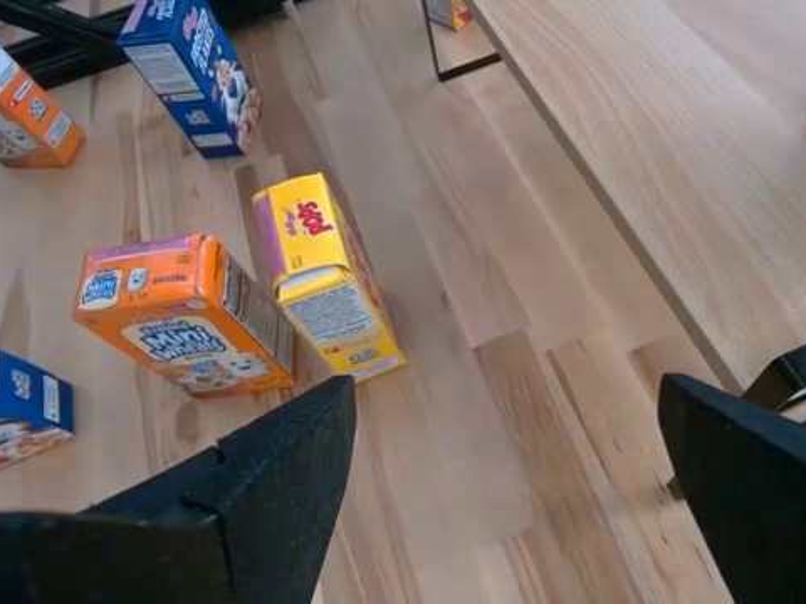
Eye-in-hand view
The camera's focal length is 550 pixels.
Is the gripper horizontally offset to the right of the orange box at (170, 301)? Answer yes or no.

yes

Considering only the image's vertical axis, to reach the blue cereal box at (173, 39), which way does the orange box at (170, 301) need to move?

up

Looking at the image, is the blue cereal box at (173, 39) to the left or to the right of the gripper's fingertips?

left

